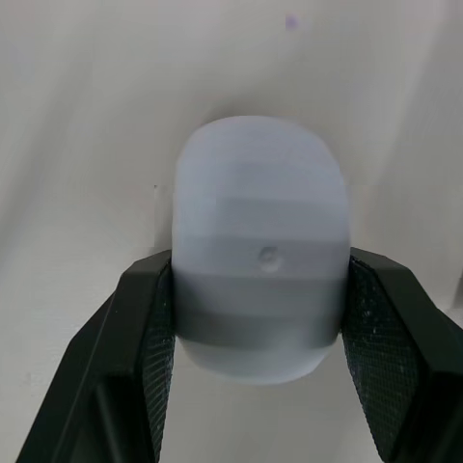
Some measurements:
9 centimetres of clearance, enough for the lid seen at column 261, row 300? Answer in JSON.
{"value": true}

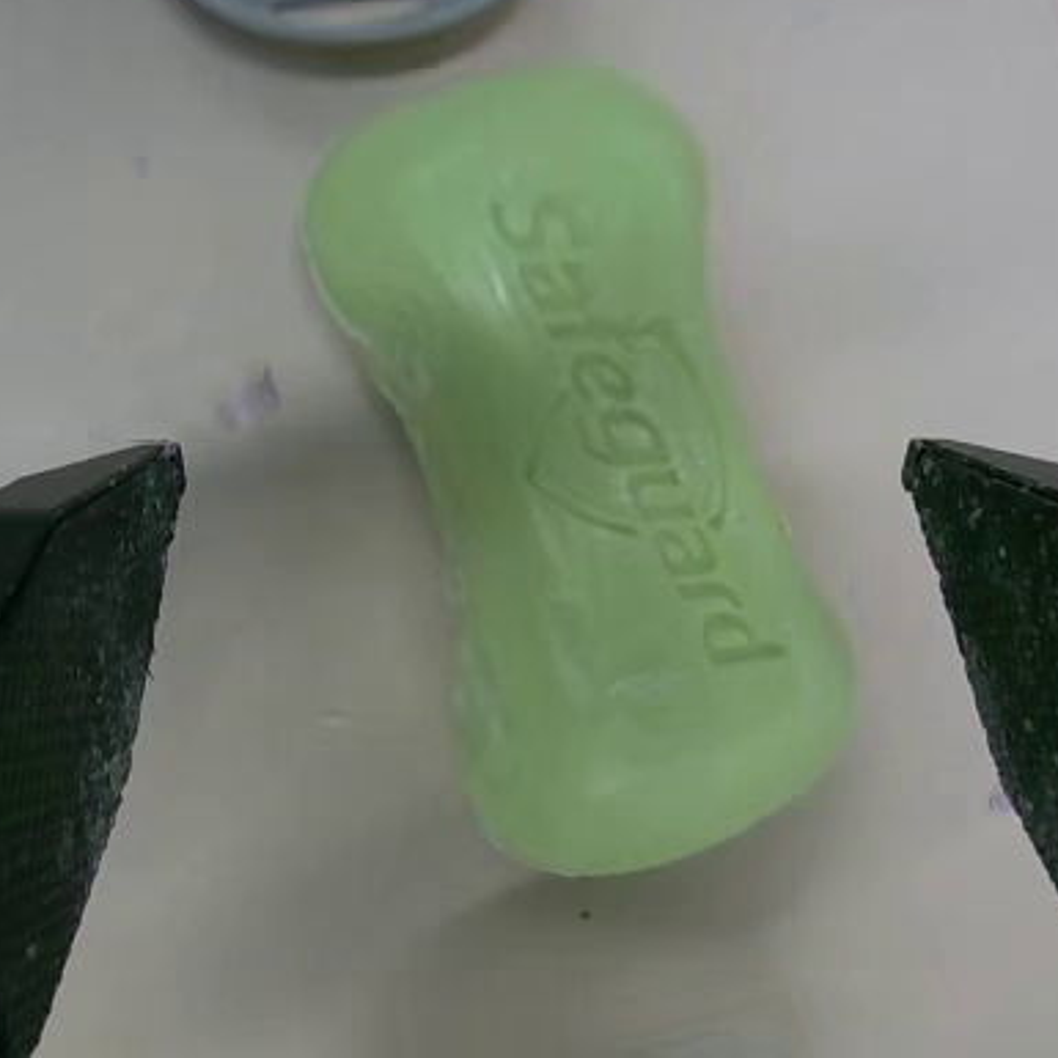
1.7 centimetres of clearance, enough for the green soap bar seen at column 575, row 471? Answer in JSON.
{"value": false}

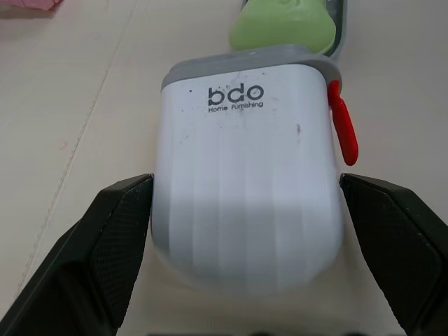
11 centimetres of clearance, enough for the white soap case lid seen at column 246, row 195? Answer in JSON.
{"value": true}

